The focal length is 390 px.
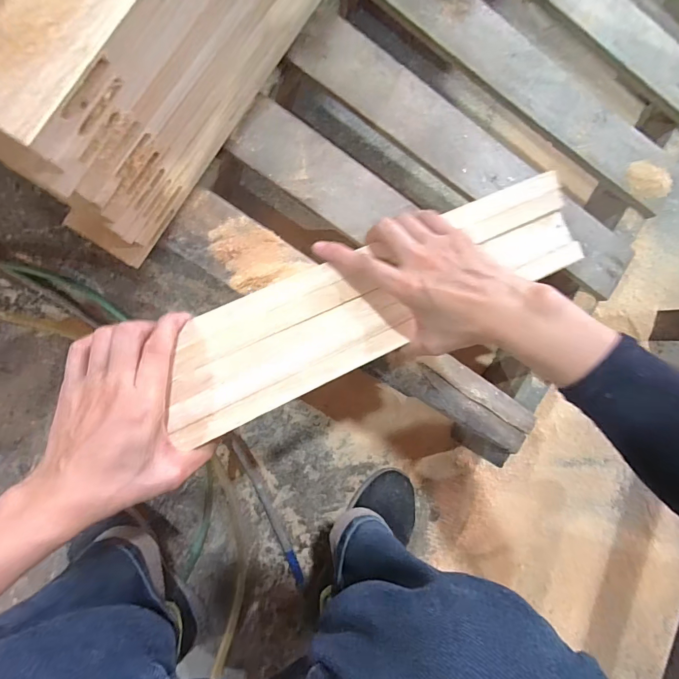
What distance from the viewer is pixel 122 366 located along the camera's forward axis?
0.27 meters

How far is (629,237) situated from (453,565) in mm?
531

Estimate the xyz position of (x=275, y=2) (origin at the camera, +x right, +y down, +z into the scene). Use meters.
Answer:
(-0.060, -0.318, 0.367)

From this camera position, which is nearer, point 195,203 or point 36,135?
point 36,135

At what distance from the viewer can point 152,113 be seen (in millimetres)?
310

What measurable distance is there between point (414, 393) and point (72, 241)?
0.49m

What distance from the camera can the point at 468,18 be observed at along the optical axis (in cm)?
48.1

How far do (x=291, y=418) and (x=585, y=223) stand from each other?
1.533 feet

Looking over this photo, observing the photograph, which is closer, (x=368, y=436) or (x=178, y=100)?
(x=178, y=100)

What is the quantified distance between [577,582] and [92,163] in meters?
0.84

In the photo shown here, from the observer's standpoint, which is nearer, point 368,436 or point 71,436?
point 71,436

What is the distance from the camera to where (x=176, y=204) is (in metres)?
0.41

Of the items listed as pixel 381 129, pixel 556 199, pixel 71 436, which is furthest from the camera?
pixel 381 129

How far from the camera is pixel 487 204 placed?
0.37 metres

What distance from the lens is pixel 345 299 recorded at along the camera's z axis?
1.129 feet

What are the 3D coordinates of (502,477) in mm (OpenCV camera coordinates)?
(253, 214, 604)

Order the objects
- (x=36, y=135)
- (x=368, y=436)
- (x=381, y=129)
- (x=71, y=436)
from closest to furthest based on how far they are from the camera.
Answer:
(x=36, y=135) < (x=71, y=436) < (x=381, y=129) < (x=368, y=436)

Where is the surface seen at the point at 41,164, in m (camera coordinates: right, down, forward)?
(-0.202, -0.119, 0.265)

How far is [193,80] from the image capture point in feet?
1.09

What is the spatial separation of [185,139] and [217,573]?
0.55 metres

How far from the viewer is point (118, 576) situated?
340 mm

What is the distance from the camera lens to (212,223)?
435 mm
